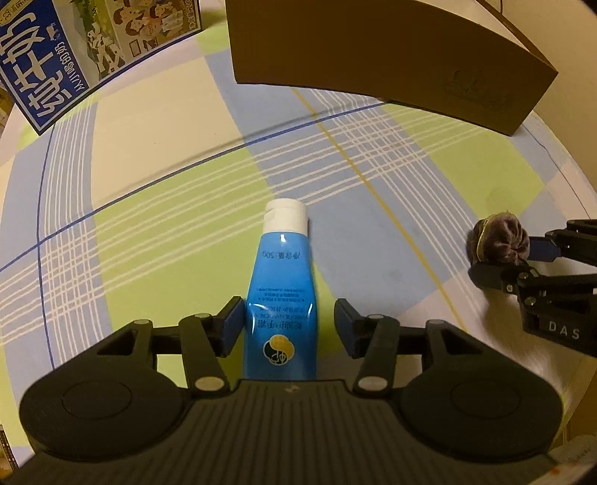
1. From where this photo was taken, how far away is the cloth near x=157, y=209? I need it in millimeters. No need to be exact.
199 millimeters or so.
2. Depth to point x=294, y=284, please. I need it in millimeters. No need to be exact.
I'd estimate 152 millimeters.
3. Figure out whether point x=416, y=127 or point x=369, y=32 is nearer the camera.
Point x=369, y=32.
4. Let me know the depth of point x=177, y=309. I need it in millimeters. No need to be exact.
That's 168 millimeters.
